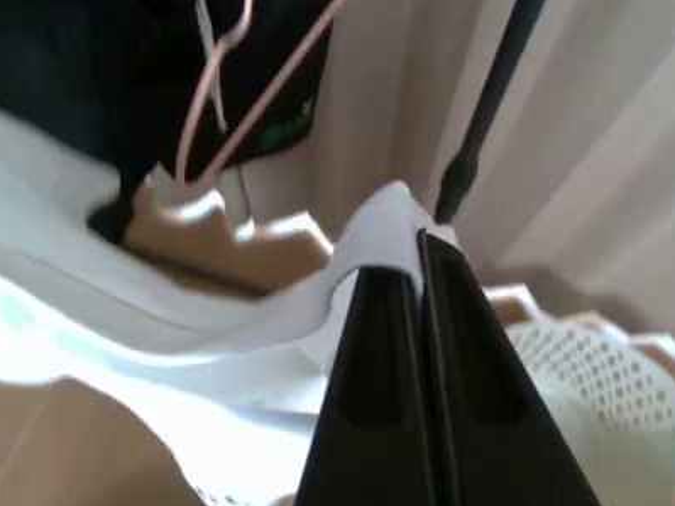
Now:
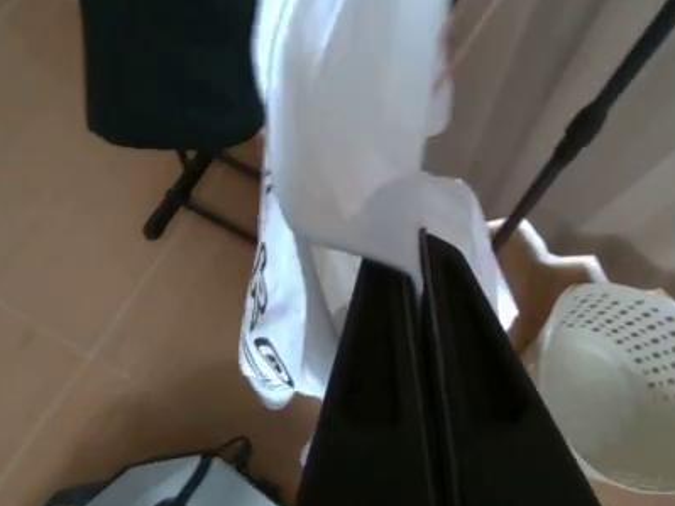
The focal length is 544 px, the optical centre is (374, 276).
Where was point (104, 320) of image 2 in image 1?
[3, 445]
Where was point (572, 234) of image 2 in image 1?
[496, 272]
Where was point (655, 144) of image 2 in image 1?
[553, 174]
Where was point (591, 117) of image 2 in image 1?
[464, 165]
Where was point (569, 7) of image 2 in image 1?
[438, 51]
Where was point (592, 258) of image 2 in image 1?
[522, 287]
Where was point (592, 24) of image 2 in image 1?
[464, 65]
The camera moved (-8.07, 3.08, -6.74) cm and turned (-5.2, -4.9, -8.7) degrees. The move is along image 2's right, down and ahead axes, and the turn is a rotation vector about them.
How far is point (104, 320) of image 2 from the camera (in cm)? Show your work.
In image 1: (3, 445)
Lens distortion: too large to triangulate
Depth by eye: about 130.5 cm
